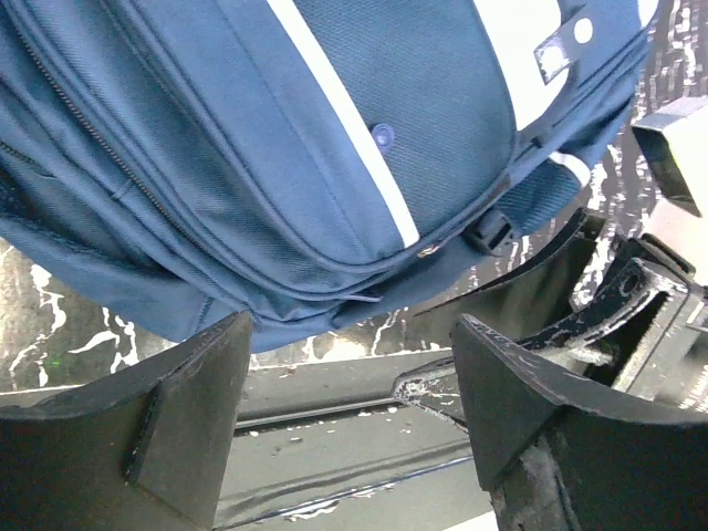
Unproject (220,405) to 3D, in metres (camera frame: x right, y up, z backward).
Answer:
(-0.037, -0.037, -0.117)

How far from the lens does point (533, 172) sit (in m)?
0.333

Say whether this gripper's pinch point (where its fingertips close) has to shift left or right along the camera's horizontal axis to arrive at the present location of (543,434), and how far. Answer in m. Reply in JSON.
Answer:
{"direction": "right", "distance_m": 0.037}

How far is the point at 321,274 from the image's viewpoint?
0.743 feet

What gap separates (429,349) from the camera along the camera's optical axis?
1.198 ft

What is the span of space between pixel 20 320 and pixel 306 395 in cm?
18.2

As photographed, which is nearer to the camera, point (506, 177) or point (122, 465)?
point (122, 465)

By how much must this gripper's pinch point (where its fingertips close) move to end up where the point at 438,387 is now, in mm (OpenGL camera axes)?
(40, -35, -49)

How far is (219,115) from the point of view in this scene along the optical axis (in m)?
0.177

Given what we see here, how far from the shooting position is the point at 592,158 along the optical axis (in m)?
0.346

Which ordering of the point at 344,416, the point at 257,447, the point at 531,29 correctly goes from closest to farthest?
the point at 531,29, the point at 257,447, the point at 344,416

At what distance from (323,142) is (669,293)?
0.152 m

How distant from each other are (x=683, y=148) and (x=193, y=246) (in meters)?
0.217

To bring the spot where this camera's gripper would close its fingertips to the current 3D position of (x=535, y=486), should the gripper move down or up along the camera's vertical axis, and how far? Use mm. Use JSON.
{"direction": "down", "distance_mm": 22}

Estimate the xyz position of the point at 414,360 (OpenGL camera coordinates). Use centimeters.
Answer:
(4.9, -7.5, -36.0)

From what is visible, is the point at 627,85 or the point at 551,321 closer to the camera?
the point at 551,321

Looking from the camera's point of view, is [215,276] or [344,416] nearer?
[215,276]

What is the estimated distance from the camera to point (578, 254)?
0.659ft

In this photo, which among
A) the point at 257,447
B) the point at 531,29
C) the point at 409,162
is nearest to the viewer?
the point at 409,162

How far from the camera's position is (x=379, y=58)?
0.212 m

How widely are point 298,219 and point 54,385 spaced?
0.542 ft

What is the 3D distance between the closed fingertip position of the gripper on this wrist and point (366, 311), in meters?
0.124

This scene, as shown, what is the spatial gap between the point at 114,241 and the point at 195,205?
0.044 m

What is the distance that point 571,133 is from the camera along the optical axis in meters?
0.313

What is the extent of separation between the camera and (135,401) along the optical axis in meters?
0.074

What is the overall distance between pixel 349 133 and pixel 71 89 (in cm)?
11.3

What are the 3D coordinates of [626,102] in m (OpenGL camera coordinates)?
(0.233, 0.144, -0.367)
